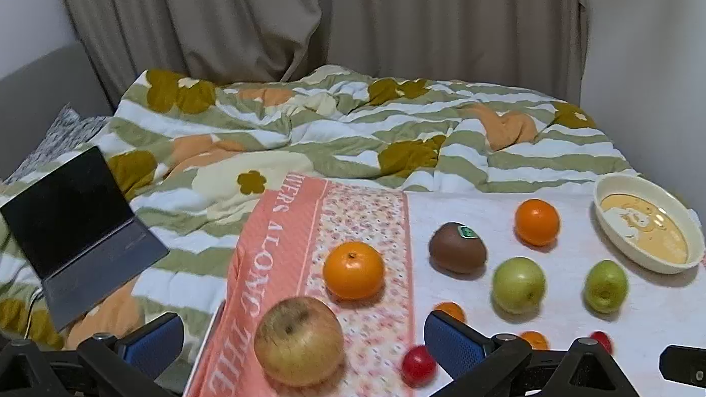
What's the actual width across the yellow apple seen at (299,341) in inches? Roughly is fine. Answer in a sentence. Side to side, the width of the yellow apple seen at (299,341) is about 3 inches.
distance camera the yellow apple seen at (299,341)
Report lengths in inches. Roughly is fine. Answer in a sentence. The estimated depth of the yellow apple seen at (299,341) from the camera is 11 inches.
